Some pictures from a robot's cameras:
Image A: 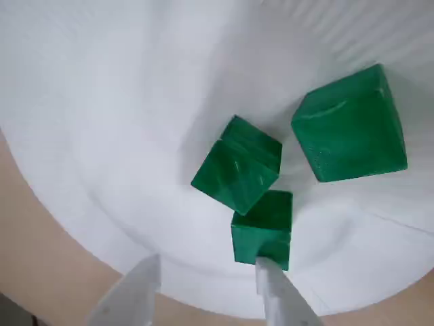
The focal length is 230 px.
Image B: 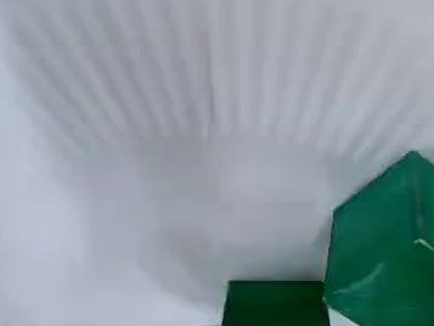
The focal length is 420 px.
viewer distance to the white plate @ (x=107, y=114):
9.0 cm
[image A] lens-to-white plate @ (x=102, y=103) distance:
9.7 cm
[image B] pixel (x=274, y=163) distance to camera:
9.2 cm
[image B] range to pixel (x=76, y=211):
10.1 cm
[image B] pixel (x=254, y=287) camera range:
10.6 cm
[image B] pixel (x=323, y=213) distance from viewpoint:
9.7 cm
